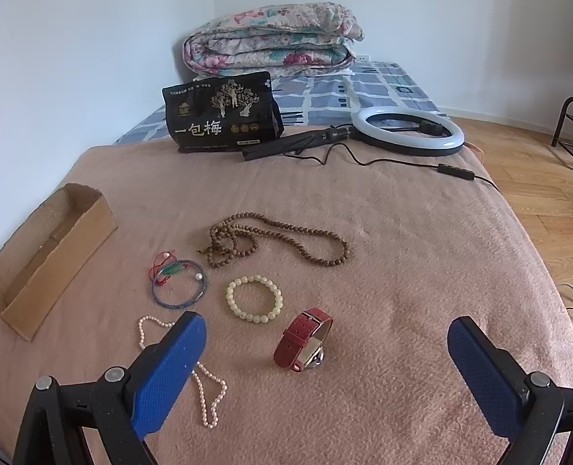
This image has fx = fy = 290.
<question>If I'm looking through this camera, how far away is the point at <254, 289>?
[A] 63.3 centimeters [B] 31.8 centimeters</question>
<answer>[B]</answer>
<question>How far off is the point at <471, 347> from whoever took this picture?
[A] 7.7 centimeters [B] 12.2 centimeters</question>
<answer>[A]</answer>
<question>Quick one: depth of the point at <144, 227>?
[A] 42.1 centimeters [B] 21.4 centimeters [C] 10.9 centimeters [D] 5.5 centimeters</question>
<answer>[A]</answer>
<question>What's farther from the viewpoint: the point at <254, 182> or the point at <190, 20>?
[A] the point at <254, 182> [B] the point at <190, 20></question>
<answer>[B]</answer>
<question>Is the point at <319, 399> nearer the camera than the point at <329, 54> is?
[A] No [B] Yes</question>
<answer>[B]</answer>
